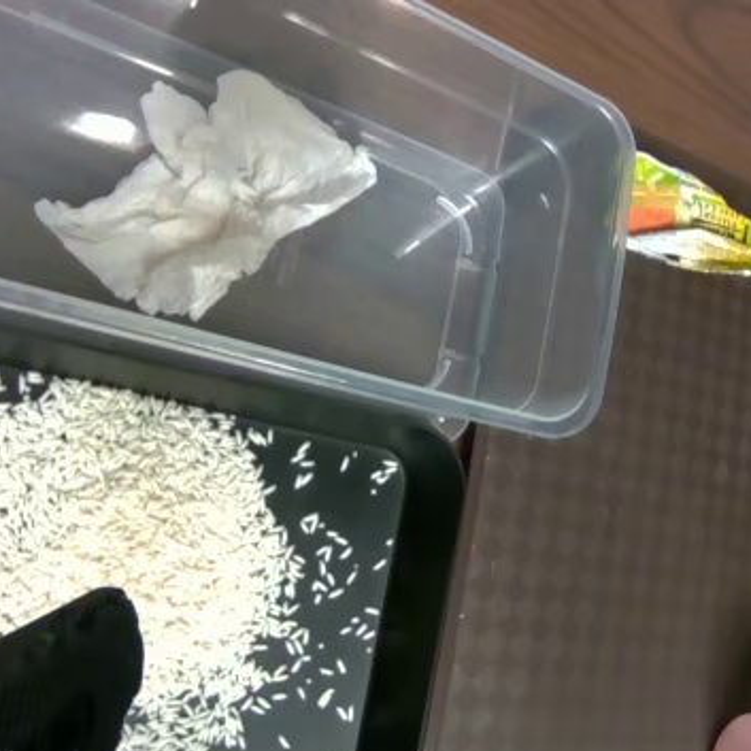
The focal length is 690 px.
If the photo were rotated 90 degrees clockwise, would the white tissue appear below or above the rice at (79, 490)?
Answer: below
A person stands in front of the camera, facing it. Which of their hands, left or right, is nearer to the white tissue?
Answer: right
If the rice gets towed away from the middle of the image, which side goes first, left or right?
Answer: left
